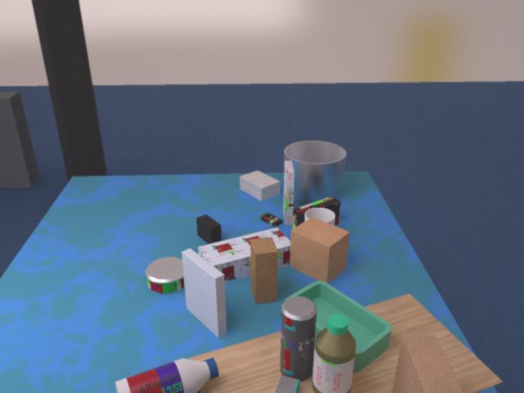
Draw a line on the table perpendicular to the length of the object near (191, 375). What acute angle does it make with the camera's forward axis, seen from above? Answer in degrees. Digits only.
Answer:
26
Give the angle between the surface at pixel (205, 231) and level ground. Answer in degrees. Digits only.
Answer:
89
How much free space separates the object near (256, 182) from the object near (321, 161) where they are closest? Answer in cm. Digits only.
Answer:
2.0
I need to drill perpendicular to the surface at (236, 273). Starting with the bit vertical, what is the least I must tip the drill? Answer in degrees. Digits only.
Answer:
90
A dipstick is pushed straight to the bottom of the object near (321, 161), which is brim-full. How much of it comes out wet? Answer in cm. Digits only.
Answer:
13.1
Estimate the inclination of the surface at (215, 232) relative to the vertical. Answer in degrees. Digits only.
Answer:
1
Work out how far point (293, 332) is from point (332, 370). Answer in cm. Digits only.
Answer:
7.6
